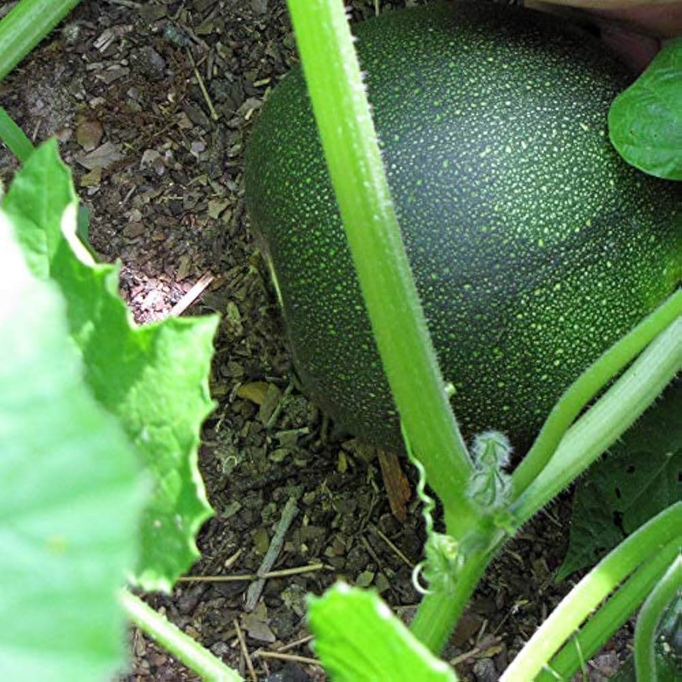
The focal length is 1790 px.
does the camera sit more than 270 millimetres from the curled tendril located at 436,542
Yes.
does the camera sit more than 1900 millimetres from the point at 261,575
No.
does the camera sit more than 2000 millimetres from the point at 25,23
No.
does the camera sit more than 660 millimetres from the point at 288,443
Yes.
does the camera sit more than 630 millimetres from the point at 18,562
No.
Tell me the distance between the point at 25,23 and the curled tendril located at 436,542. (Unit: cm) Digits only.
35.8
